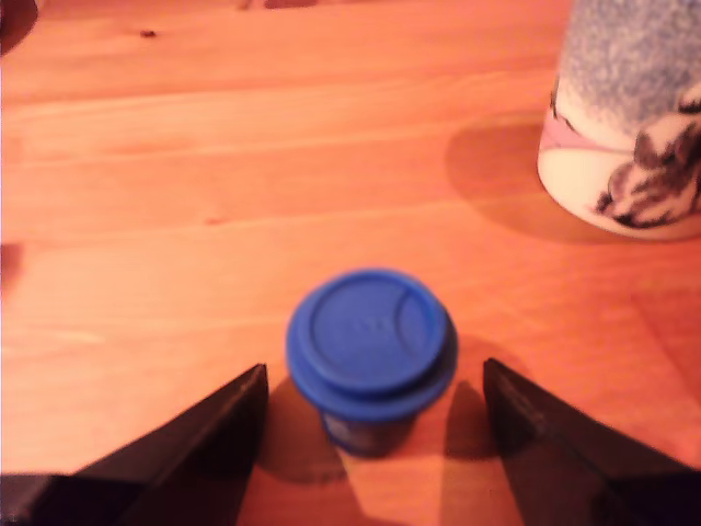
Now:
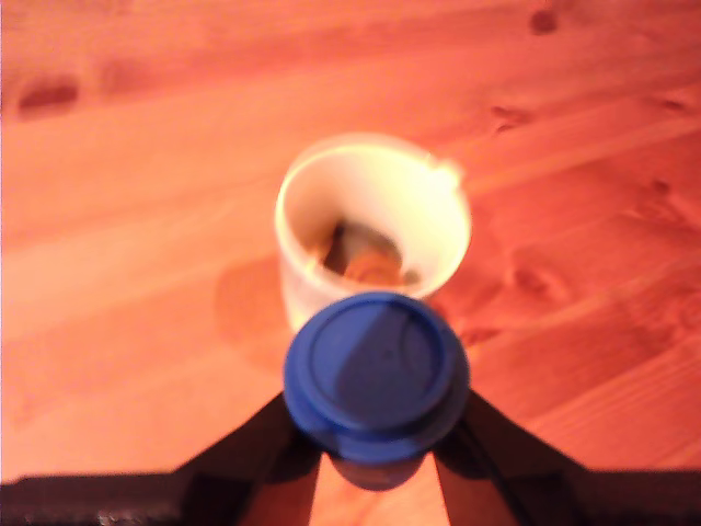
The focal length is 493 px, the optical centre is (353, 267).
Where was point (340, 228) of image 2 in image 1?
hidden
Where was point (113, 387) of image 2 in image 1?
[319, 212]
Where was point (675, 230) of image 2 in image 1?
out of view
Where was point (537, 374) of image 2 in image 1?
out of view
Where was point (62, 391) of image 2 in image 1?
[263, 207]
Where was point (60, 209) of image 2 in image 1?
[289, 69]
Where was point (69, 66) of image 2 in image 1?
out of view
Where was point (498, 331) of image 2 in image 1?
out of view
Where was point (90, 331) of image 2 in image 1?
[302, 161]
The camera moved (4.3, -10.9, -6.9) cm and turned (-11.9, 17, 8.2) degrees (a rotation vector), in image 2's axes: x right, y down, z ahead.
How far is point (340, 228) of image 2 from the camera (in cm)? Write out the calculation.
Match in image 1: hidden, so can't triangulate
Depth by eye ≈ 27.2 cm
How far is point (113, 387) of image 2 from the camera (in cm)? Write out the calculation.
Match in image 1: (319, 212)
Lens distortion: small
Without the rotation = (319, 212) rotated by (11.9, -17, -8.2) degrees = (142, 113)
Shift in y = 113 - 387 = -274 px
Pixels from centre = 113 - 267 = -154 px
Depth = (focal length * move down - pixels from centre * move ahead) / shift = (493 * (-10.9) - (-154) * (-6.9)) / (-274) = (-5373.7 - 1062.6) / (-274) = -6436.3 / (-274) = 23.5 cm
